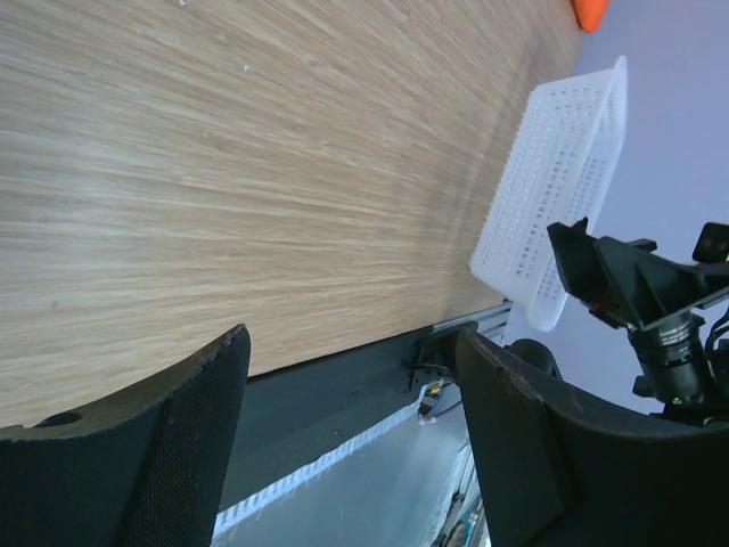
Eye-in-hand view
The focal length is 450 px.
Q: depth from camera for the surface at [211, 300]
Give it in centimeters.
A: about 27.0 centimeters
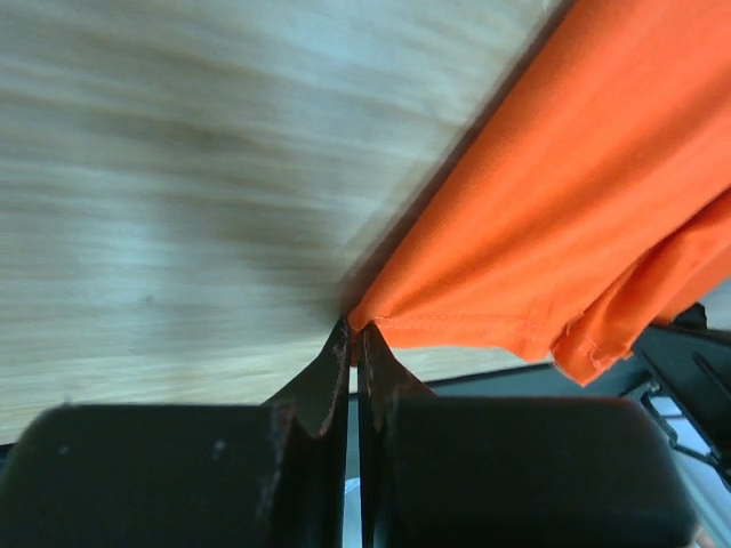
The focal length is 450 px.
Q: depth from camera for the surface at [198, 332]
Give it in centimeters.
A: about 12.5 centimeters
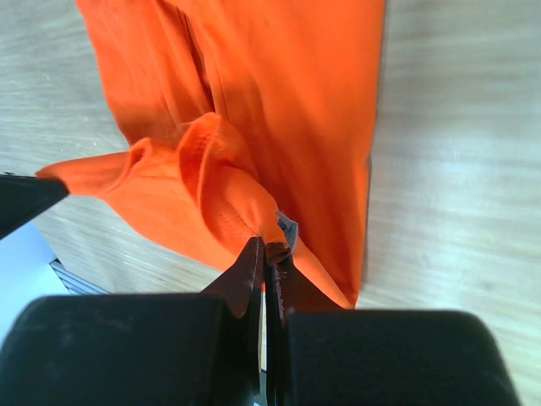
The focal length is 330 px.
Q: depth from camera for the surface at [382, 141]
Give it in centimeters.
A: about 17.6 centimeters
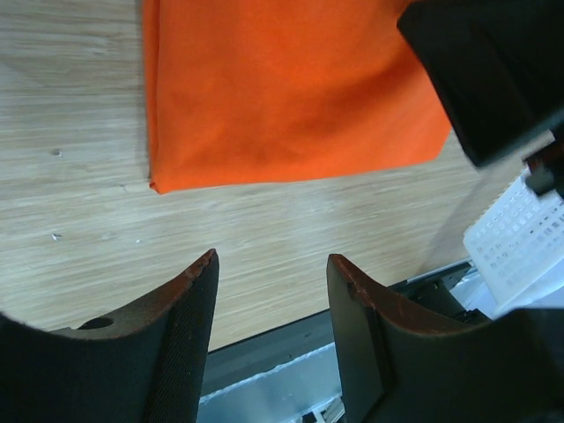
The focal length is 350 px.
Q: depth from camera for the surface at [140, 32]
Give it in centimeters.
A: about 14.2 centimeters
